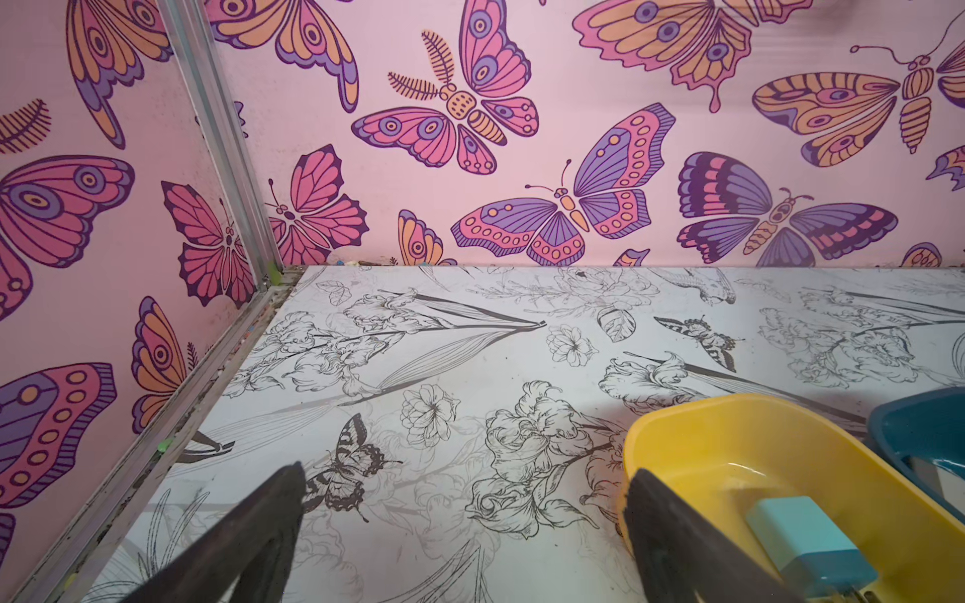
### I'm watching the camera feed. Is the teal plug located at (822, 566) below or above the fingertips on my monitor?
The teal plug located at (822, 566) appears below the fingertips in the picture.

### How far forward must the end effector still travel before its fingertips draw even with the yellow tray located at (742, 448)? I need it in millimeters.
The yellow tray located at (742, 448) is 124 millimeters ahead.

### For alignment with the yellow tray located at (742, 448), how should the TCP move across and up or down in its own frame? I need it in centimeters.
The alignment correction needed for the yellow tray located at (742, 448) in the gripper's frame is 21.1 centimeters right and 13.2 centimeters down.

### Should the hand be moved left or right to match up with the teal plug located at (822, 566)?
That's right.

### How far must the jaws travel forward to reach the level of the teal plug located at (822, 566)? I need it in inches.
Something like 1.8 inches.

